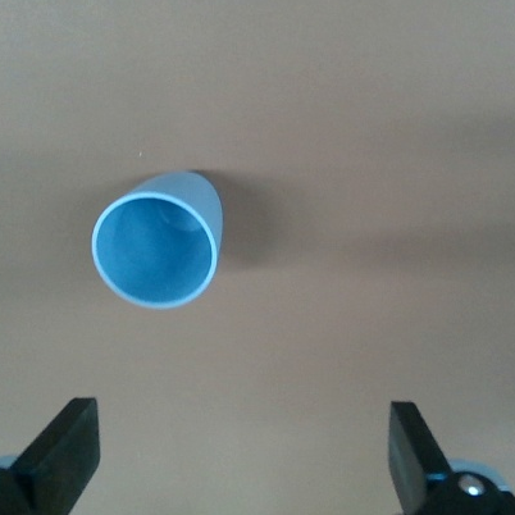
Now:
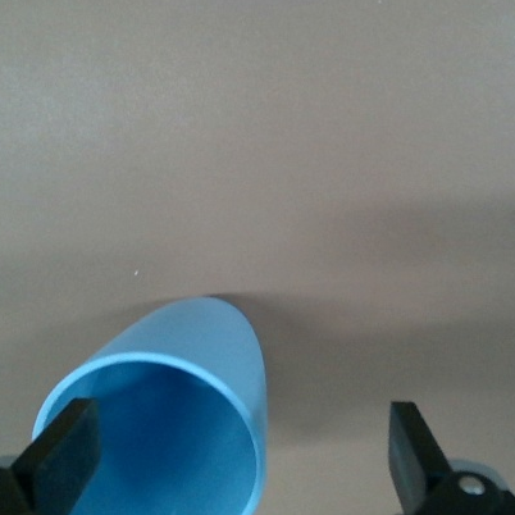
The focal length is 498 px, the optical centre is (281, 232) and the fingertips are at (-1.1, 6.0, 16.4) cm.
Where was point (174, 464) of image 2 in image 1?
[171, 264]
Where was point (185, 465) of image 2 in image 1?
[177, 265]
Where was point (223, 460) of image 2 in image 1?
[200, 261]
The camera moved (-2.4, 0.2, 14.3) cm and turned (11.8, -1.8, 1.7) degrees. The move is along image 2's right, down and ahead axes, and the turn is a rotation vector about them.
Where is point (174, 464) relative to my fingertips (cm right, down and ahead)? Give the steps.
Same point in image 1: (171, 264)
Lens distortion: small
Corrected for the turn = (171, 264) rotated by (-11.8, 1.8, -1.7) degrees = (186, 372)
Disparity in y = 372 - 464 = -92 px
Pixels from centre = 372 - 232 = 140 px
Depth = (focal length * move down - pixels from centre * move ahead) / disparity = (498 * 0.2 - 140 * 14.3) / (-92) = (99.6 - 2002) / (-92) = -1902.4 / (-92) = 20.7 cm
Right of the camera = (x - centre x) * depth / focal length = (174 - 281) * 20.7 / 498 = -4.4 cm
Down from the camera = (y - centre y) * depth / focal length = (464 - 232) * 20.7 / 498 = 9.6 cm
From the fingertips = (right, down, depth) - fingertips = (-4.4, 9.6, 20.7) - (-1.1, 6.0, 16.4) = (-3.3, 3.6, 4.3) cm
Between the fingers? no
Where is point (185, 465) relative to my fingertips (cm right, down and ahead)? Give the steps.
Same point in image 1: (177, 265)
Lens distortion: small
Corrected for the turn = (177, 265) rotated by (-11.8, 1.8, -1.7) degrees = (192, 373)
Disparity in y = 373 - 465 = -92 px
Pixels from centre = 373 - 232 = 141 px
Depth = (focal length * move down - pixels from centre * move ahead) / disparity = (498 * 0.2 - 141 * 14.3) / (-92) = (99.6 - 2016.3) / (-92) = -1916.7 / (-92) = 20.8 cm
Right of the camera = (x - centre x) * depth / focal length = (185 - 281) * 20.8 / 498 = -4.0 cm
Down from the camera = (y - centre y) * depth / focal length = (465 - 232) * 20.8 / 498 = 9.7 cm
From the fingertips = (right, down, depth) - fingertips = (-4.0, 9.7, 20.8) - (-1.1, 6.0, 16.4) = (-2.9, 3.7, 4.4) cm
Between the fingers? no
